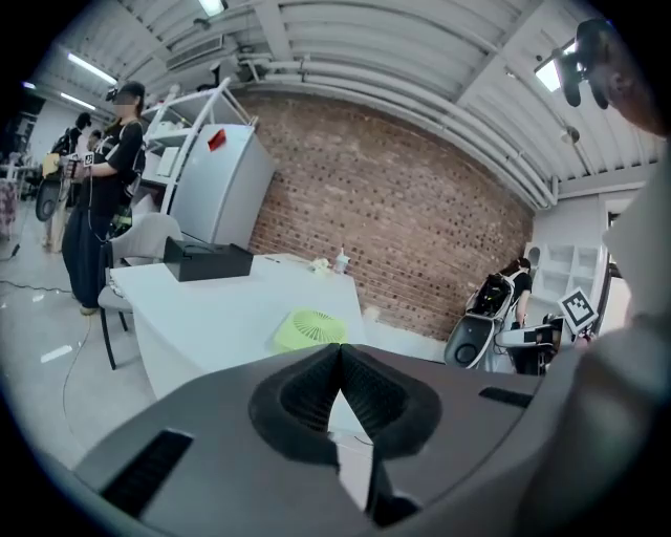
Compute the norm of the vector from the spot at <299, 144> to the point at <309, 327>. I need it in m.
1.71 m
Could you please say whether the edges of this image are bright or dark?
Dark, especially at the corners
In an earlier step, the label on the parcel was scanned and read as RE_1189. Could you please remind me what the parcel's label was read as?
RE_1189
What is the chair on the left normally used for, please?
A chair is normally used for sitting on.
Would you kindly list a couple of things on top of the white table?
A dark open box and a light green slotted item
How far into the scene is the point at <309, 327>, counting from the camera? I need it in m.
0.30 m
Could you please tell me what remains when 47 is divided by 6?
The remainder is 5, since 6 times 7 is 42.
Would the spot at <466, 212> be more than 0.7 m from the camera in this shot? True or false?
True
